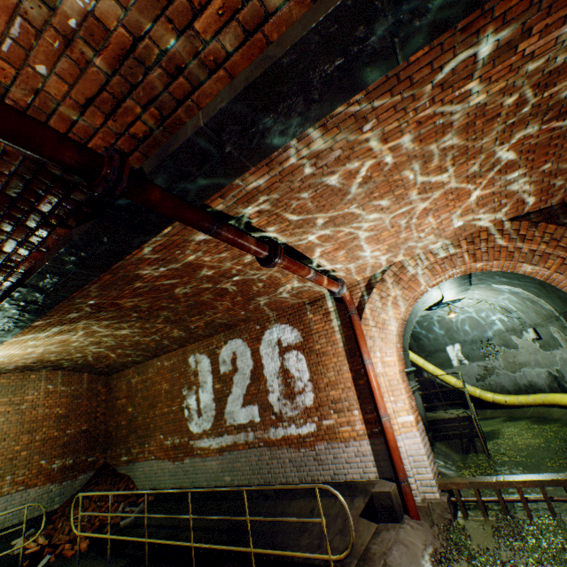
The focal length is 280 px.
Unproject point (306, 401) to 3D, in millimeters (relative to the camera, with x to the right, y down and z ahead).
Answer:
(506, 2648, 6348)

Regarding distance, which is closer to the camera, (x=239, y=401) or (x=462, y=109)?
(x=462, y=109)

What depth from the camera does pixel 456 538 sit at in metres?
4.28

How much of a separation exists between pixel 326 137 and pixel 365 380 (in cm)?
465

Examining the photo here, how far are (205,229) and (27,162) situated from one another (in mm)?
1453

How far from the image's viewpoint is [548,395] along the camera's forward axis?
1002 cm

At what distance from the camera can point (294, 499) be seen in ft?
19.2

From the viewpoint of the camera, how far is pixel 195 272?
197 inches

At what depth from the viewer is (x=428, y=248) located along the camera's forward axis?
5.45 meters

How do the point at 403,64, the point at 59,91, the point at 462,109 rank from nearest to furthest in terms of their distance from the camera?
the point at 59,91
the point at 403,64
the point at 462,109

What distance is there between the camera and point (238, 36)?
169cm

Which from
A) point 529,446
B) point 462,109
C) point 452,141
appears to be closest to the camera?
point 462,109

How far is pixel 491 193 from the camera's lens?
4359 millimetres

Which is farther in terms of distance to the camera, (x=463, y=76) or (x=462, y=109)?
(x=462, y=109)

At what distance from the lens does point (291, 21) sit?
1.64 metres

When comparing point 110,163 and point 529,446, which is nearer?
point 110,163

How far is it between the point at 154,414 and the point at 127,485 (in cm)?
227

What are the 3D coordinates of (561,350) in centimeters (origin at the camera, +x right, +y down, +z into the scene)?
(902, 217, 921)

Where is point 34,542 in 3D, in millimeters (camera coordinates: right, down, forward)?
(-6453, 6706, 7336)

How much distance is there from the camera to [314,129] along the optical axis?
242cm

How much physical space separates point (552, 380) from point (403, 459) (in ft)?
29.3

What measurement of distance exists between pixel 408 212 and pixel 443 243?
4.42ft

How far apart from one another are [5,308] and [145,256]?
208cm
